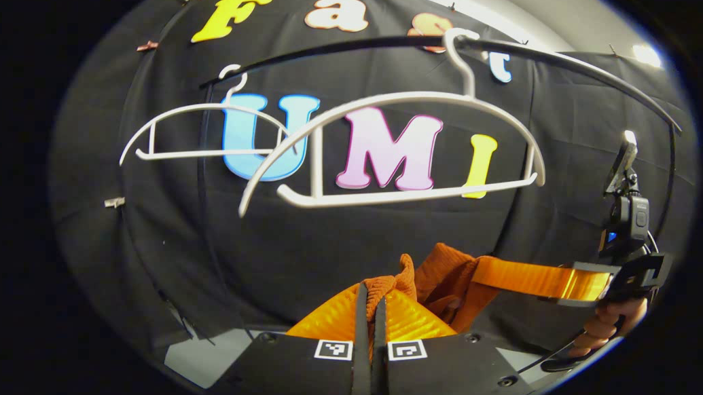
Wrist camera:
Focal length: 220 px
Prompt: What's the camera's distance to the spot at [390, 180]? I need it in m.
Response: 0.713

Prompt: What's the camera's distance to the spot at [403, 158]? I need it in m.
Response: 0.699

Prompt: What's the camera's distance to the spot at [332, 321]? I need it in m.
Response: 0.092

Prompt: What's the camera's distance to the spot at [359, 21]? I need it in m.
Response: 0.538

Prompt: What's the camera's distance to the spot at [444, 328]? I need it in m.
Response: 0.079

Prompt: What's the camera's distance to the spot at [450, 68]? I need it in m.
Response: 0.627

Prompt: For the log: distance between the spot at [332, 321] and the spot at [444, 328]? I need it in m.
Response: 0.055

